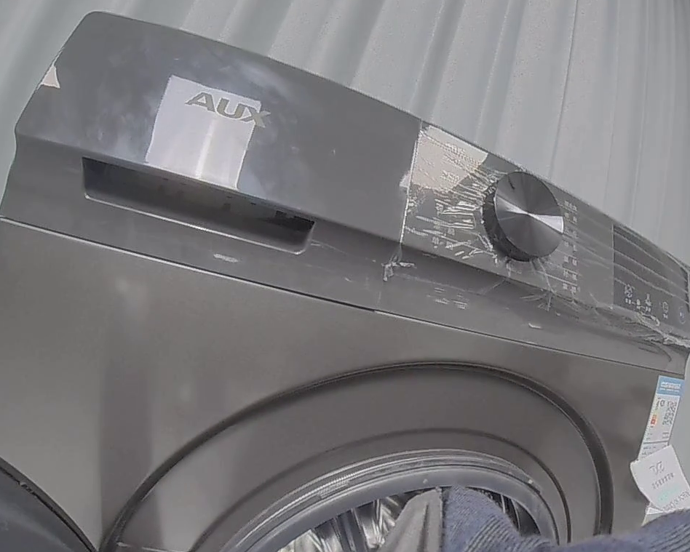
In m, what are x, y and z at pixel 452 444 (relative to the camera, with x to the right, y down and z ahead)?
(0.069, 0.116, 0.235)

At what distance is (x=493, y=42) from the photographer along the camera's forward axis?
2.785 ft

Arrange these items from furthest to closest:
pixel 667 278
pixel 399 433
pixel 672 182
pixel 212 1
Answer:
1. pixel 672 182
2. pixel 212 1
3. pixel 667 278
4. pixel 399 433

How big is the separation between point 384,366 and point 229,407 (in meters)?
0.09

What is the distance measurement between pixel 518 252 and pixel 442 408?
111mm

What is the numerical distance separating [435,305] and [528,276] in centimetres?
6.7

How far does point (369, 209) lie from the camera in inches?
7.86

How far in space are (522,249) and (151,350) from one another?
21.0 cm

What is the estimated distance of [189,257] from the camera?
185 mm

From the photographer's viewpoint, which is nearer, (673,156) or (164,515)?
(164,515)

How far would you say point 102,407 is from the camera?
17.6 centimetres

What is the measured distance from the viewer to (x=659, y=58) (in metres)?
1.04

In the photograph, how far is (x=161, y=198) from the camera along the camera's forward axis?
18.5cm

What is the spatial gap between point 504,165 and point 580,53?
3.619ft

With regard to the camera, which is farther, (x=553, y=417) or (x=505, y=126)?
(x=505, y=126)

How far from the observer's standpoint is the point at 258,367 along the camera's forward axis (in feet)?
0.64

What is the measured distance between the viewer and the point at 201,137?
181mm

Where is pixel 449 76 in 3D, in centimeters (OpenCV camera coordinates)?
(22.7, -48.0, 81.6)

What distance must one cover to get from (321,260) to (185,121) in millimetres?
98

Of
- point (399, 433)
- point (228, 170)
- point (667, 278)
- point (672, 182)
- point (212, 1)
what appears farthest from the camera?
point (672, 182)

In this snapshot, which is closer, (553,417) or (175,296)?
(175,296)

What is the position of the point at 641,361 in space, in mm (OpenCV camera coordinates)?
(265, 78, 268)

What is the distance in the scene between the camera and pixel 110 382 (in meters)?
0.18
